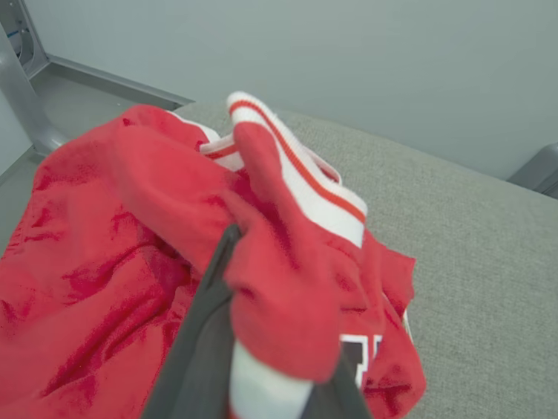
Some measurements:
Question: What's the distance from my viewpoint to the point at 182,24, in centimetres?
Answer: The camera is 56.5 centimetres from the point at 182,24.

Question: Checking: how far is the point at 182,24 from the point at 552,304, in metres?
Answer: It comes to 0.579 metres.

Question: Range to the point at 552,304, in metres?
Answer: 0.268 metres, roughly.

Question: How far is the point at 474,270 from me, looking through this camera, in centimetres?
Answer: 27.3 centimetres.

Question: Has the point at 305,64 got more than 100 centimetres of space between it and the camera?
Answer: no

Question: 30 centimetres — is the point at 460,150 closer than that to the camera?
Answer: no

